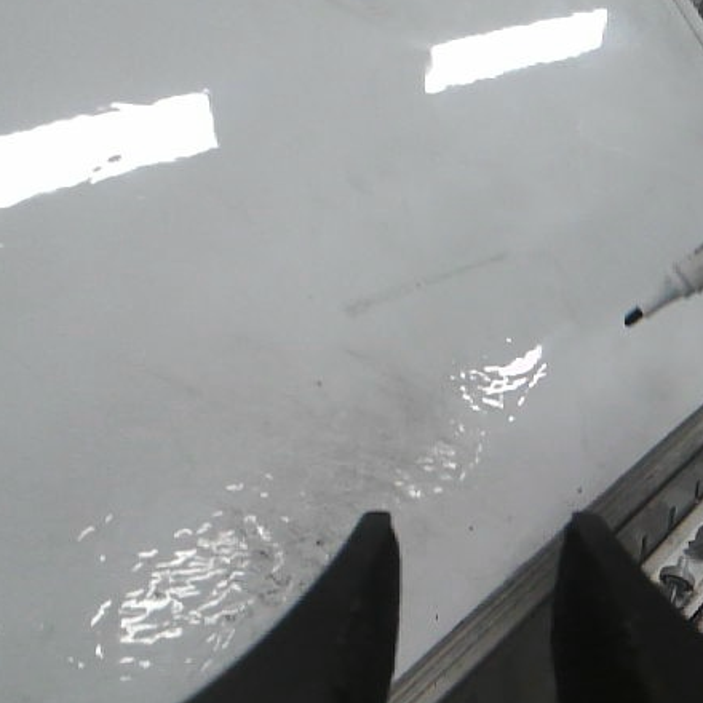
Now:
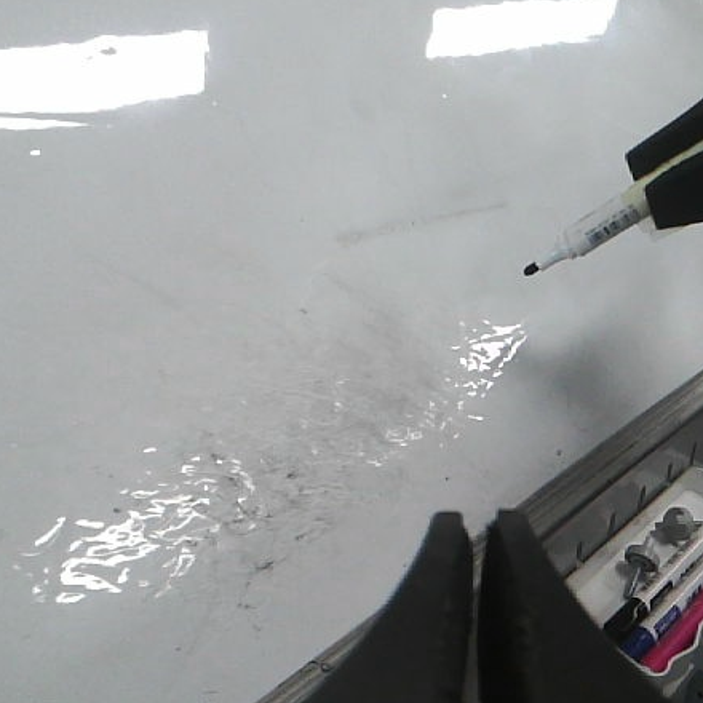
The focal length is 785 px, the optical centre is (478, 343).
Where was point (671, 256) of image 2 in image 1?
hidden
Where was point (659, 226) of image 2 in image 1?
moved
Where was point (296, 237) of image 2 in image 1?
[306, 311]
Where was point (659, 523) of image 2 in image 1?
[691, 541]
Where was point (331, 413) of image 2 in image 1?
[353, 477]
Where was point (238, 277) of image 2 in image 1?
[255, 356]
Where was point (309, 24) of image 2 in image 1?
[303, 105]
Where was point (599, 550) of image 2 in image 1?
hidden
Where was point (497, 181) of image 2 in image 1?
[496, 231]
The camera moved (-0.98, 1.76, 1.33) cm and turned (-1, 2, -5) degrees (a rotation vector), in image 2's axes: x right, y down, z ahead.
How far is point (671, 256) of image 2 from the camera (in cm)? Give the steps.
In image 1: hidden, so can't triangulate
Estimated depth ≈ 51.3 cm
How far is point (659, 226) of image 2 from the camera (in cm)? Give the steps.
In image 1: it moved, so can't triangulate
Estimated depth ≈ 33.8 cm
